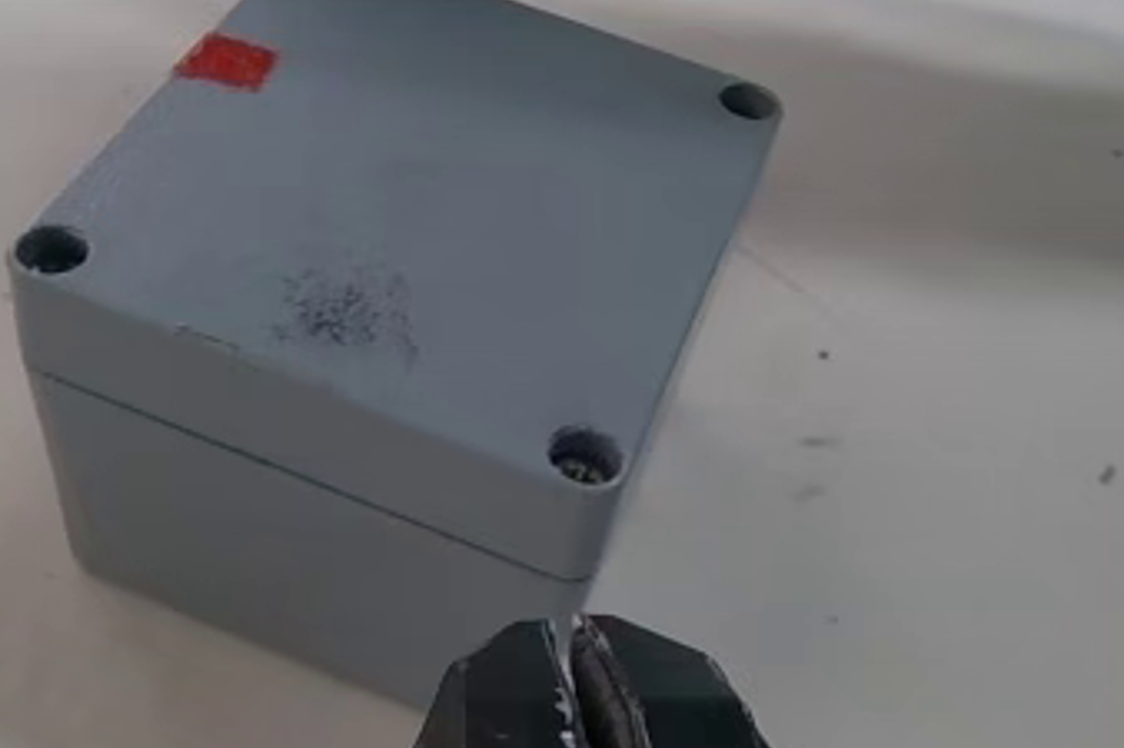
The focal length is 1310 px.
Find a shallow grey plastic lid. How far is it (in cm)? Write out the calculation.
Position in the image: (414, 224)
Edges: (129, 123), (683, 342)
Span in the image = sqrt((683 - 129)^2 + (342 - 123)^2) = 596 px
True span ≈ 7.0 cm
Depth = focal length * true span / span in the image = 1310 * 7.0 / 596 = 15.4 cm
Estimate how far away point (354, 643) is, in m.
0.170
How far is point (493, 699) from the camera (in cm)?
7.9
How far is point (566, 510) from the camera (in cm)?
13.3
